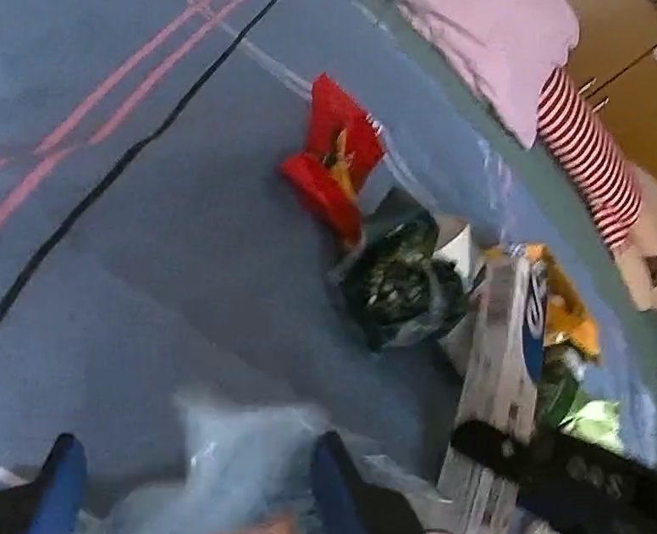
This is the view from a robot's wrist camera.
**Does the camera see the point at (532, 236) from a shorter distance than the point at (429, 247)?**
Nope.

**quick check: the point at (174, 195) or the point at (547, 444) closer to cam?**
The point at (547, 444).

**Which of the point at (334, 265) and the point at (492, 428) is at the greater distance from the camera?**
The point at (334, 265).

**Distance from camera to the point at (185, 273): does it exceed 450 millimetres?**
Nope.

